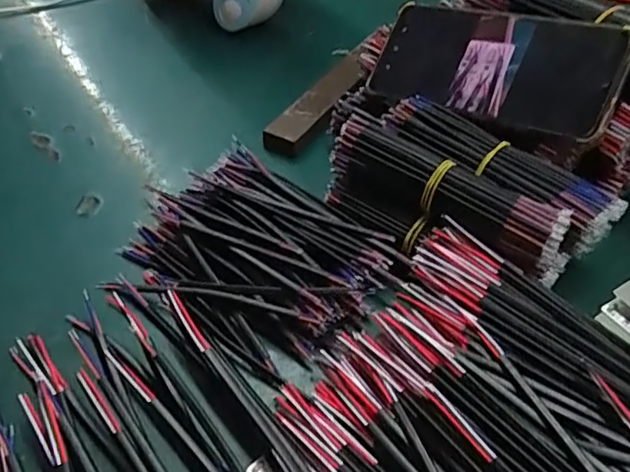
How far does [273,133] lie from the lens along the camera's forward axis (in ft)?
1.414

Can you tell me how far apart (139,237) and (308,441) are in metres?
0.175

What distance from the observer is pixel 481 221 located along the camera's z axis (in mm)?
315

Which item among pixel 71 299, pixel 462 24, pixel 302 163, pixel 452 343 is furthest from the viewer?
pixel 302 163

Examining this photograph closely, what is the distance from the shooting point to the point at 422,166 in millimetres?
344

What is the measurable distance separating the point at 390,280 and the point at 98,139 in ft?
0.885

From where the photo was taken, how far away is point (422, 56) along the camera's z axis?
39.3 cm

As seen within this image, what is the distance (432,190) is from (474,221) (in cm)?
2.9

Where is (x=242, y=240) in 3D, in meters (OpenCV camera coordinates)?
(-0.044, 0.003, 0.341)

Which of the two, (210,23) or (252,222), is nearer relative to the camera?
(252,222)

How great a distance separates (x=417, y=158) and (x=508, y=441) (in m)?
0.168

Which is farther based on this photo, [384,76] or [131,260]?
[384,76]

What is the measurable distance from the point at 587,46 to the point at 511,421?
0.738 feet

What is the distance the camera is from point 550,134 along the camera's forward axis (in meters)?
0.338

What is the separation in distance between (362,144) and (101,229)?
0.613 feet

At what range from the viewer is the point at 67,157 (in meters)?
0.442

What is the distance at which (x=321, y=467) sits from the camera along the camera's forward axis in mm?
269

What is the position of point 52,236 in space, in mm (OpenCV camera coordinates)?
(-179, 0, 383)

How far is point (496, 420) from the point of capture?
26.6 cm

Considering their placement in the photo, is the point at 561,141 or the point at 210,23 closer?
the point at 561,141

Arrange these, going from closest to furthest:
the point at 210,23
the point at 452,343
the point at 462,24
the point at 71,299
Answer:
the point at 452,343
the point at 71,299
the point at 462,24
the point at 210,23

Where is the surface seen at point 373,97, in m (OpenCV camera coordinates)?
(0.042, -0.100, 0.403)

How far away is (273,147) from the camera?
0.439m
